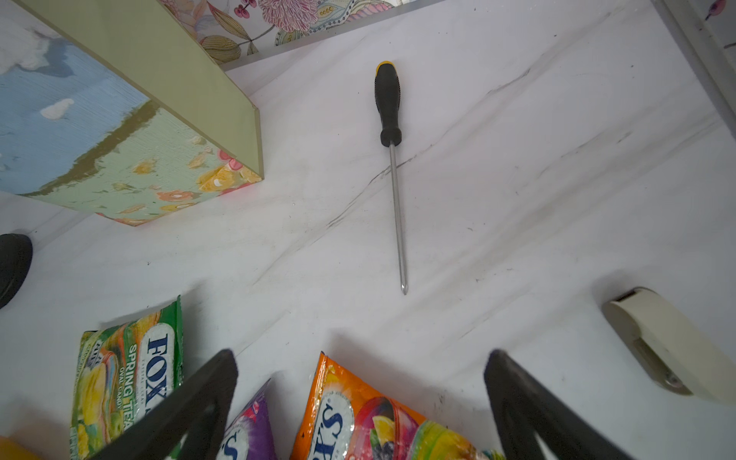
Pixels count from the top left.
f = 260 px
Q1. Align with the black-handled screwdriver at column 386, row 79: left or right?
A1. Right.

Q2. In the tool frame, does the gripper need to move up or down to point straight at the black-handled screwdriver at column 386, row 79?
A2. Up.

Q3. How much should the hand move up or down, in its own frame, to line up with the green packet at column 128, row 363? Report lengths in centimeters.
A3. 15.8 centimeters down.

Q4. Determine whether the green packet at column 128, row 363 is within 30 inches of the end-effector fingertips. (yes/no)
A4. Yes.

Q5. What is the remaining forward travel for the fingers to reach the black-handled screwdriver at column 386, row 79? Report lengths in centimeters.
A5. 26.2 centimeters.

